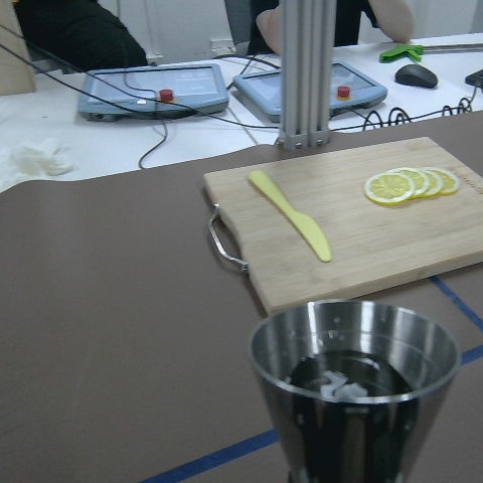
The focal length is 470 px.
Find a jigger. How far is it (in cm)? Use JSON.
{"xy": [354, 372], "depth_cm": 12.8}
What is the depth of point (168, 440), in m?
0.325
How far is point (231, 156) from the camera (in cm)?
62.4
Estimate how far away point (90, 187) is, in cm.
55.9
